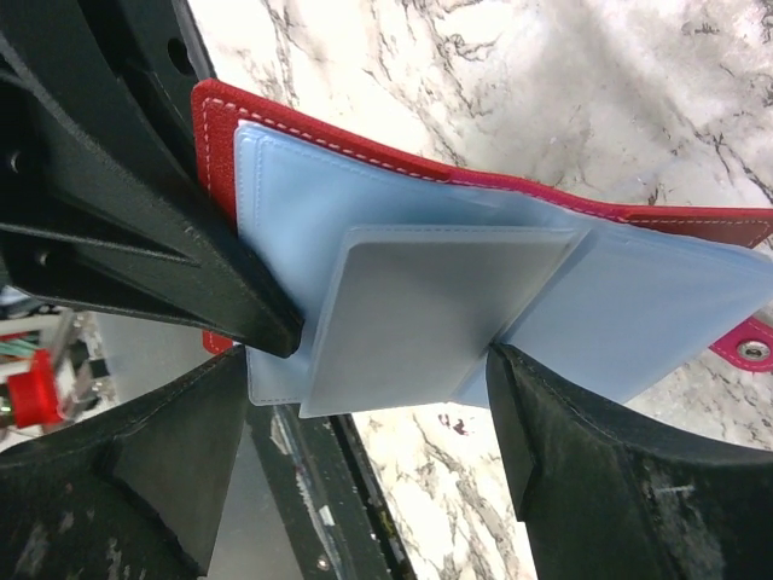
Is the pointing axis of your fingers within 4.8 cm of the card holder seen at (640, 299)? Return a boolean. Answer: False
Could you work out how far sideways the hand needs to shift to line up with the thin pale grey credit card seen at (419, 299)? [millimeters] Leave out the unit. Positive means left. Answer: -13
